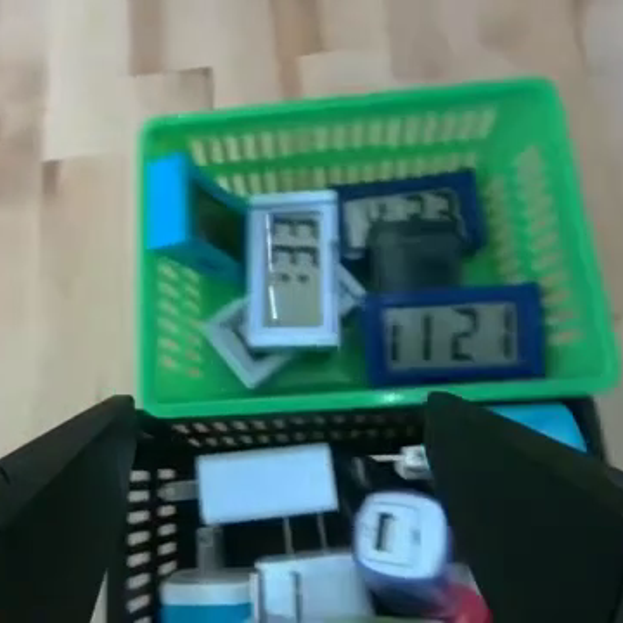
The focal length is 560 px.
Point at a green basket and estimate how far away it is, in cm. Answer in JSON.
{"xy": [314, 144], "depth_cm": 22.2}
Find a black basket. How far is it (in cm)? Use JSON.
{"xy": [154, 552], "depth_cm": 19.9}
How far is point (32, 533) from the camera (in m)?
0.065
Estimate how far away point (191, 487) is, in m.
0.207
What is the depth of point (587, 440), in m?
0.167
